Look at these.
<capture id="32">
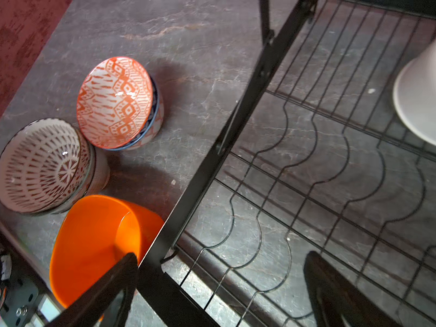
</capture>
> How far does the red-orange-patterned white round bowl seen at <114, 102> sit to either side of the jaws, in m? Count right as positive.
-0.16
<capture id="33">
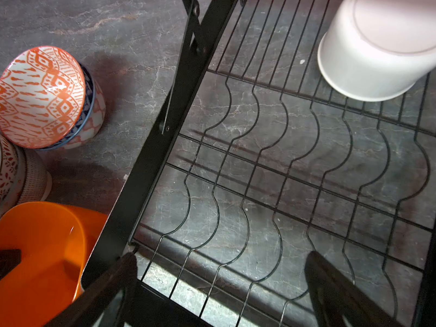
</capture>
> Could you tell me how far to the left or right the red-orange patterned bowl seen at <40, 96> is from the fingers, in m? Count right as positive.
-0.24
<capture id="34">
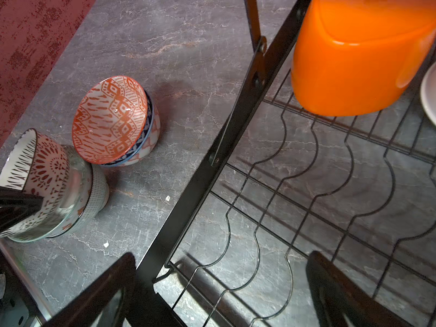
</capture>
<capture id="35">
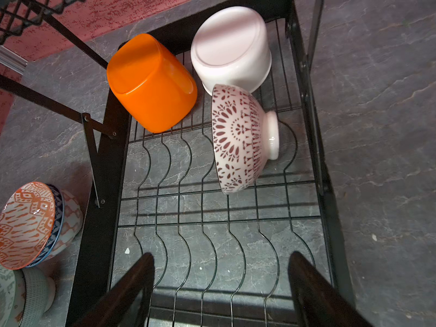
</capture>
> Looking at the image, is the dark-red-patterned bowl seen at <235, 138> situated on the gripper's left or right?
right
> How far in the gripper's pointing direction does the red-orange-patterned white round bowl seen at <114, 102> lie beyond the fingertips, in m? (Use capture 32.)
0.23
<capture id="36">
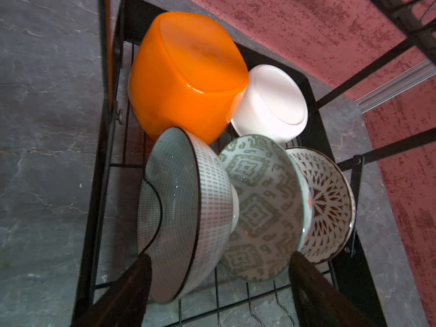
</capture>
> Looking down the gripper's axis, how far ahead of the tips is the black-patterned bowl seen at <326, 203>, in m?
0.08
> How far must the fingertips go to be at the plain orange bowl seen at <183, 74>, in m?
0.12
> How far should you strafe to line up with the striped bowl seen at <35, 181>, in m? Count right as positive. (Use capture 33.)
-0.22
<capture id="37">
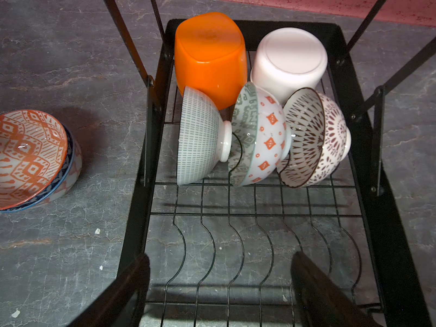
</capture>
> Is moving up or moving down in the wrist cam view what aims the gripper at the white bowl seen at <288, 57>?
up
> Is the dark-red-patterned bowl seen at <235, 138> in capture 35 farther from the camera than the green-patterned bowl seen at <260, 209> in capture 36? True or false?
False.
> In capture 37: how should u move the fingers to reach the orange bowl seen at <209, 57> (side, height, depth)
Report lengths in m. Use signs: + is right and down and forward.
[-0.01, -0.09, 0.19]
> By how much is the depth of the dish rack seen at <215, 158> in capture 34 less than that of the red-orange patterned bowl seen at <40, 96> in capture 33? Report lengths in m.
0.06
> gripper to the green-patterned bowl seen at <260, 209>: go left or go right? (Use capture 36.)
right
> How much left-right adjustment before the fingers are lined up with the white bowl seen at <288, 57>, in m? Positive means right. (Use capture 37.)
0.10
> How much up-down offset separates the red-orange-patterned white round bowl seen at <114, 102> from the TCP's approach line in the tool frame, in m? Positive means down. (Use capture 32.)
-0.03
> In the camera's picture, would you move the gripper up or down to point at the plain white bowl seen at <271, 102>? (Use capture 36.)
up
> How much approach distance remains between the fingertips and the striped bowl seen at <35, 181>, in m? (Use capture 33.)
0.13
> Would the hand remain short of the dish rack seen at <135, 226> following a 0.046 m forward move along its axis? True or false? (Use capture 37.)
True.
